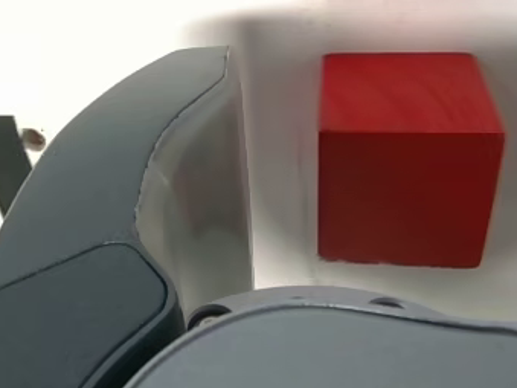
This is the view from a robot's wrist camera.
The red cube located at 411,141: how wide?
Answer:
roughly 3.9 centimeters
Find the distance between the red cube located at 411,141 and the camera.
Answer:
roughly 12.9 centimeters
